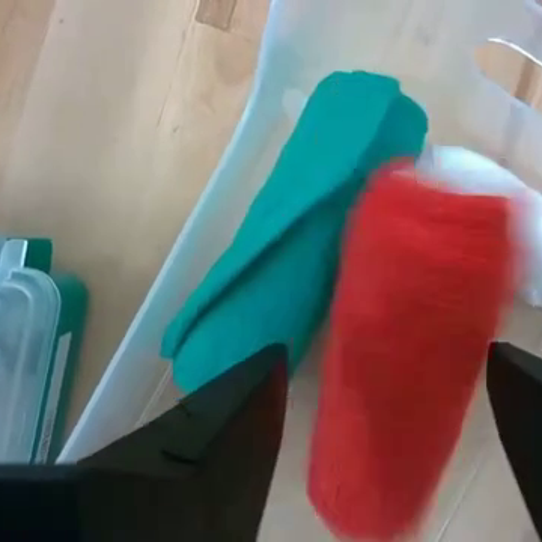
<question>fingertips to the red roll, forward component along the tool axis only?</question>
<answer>8mm</answer>
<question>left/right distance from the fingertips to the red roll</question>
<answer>9mm to the right</answer>
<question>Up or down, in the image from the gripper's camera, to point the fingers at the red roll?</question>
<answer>Up</answer>
